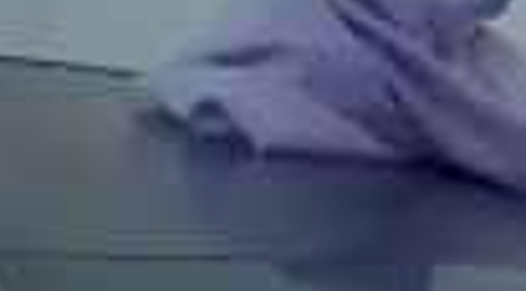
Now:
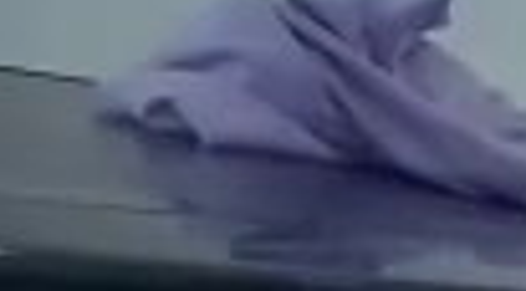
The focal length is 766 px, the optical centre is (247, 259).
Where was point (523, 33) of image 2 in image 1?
out of view
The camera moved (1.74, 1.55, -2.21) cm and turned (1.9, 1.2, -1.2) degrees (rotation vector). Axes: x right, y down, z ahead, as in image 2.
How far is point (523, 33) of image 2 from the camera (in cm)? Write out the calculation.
In image 1: out of view, so can't triangulate
Depth ≈ 130.6 cm
